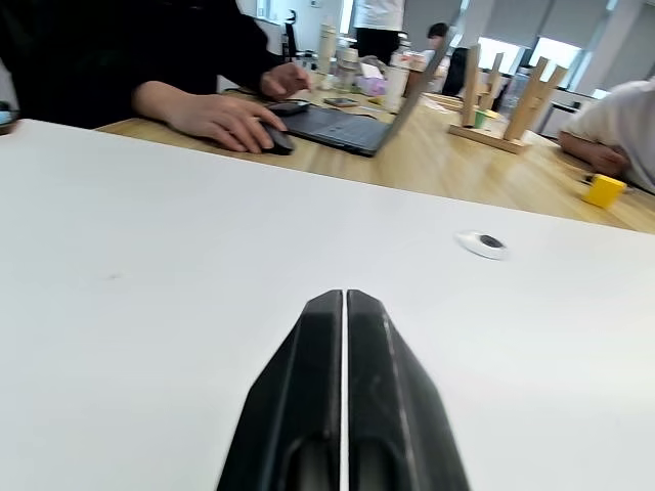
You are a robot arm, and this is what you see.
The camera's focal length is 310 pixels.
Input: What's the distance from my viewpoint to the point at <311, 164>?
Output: 452mm
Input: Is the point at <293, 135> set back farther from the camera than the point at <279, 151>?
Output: yes
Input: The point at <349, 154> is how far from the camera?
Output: 526mm
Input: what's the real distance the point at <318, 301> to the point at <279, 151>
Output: 436mm
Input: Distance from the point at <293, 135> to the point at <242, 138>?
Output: 131mm
